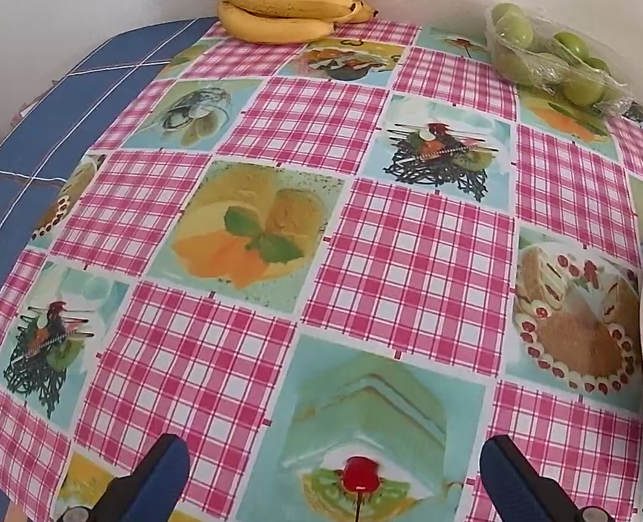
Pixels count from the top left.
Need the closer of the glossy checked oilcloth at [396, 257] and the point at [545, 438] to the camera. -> I'd say the point at [545, 438].
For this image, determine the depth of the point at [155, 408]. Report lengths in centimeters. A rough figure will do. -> Depth: 20 cm.
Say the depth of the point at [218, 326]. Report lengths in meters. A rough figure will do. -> Estimated at 0.23 m.
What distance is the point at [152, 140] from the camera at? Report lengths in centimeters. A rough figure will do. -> It's roughly 34 cm from the lens.
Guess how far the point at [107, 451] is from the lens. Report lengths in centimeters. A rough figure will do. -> Roughly 19 cm from the viewpoint.
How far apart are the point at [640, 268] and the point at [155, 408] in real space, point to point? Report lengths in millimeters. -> The distance is about 374 mm.
